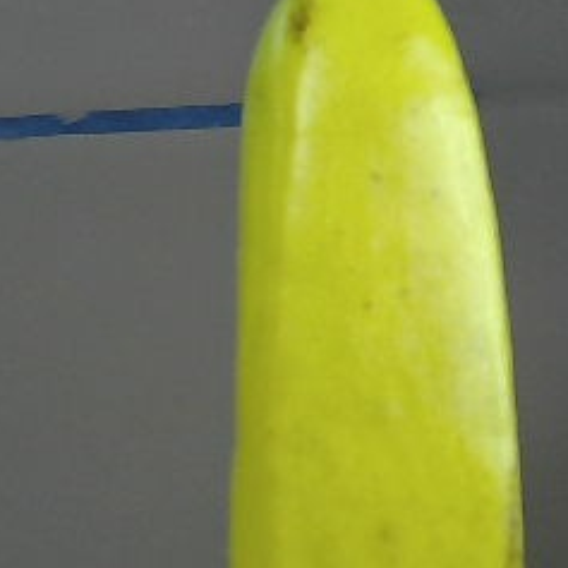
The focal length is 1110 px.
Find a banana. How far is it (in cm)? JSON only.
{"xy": [375, 545], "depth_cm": 11.8}
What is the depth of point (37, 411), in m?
0.490
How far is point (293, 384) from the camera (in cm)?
12.2
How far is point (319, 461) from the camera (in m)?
0.120
